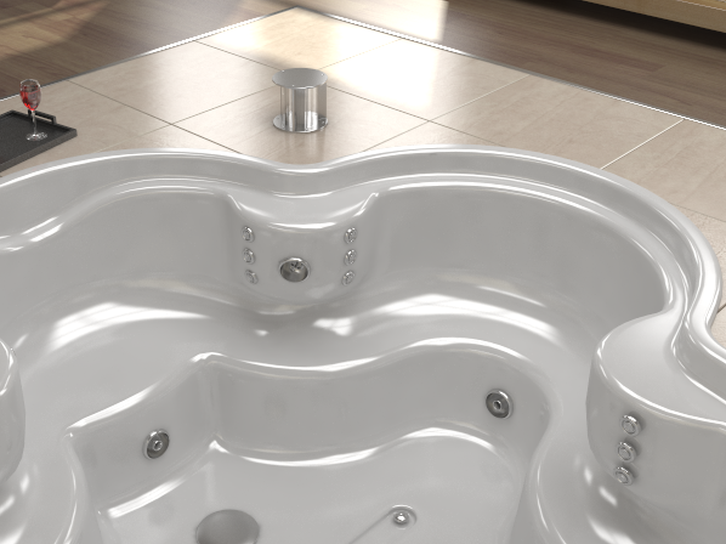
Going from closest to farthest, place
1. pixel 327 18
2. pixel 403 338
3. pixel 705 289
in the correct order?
pixel 705 289, pixel 403 338, pixel 327 18

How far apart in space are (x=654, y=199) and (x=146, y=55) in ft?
5.56

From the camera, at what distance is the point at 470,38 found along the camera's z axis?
3.55 metres

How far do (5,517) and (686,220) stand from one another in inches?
62.2

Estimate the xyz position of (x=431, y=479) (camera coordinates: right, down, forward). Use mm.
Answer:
(165, 501, 2667)

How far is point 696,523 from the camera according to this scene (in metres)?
2.06

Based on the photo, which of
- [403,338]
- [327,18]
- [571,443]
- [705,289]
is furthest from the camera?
[327,18]

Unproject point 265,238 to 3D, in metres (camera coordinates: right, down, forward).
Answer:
(-0.23, -0.08, 2.55)

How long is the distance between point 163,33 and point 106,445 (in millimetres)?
1624

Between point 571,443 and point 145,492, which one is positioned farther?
point 145,492

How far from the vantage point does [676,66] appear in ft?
11.0

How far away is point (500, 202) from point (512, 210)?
0.04 metres

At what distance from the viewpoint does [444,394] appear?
9.16ft

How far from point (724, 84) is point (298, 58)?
1.28 meters

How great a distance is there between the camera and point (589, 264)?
267 centimetres

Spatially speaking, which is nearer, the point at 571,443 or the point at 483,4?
the point at 571,443

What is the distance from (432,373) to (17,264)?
1.07 meters

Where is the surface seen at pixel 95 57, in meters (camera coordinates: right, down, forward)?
(-0.85, -0.68, 3.35)

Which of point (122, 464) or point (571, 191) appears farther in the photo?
point (571, 191)

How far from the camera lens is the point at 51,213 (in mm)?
2661

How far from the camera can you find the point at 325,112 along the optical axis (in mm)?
2935

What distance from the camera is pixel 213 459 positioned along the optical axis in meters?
2.70

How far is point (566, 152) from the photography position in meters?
2.79
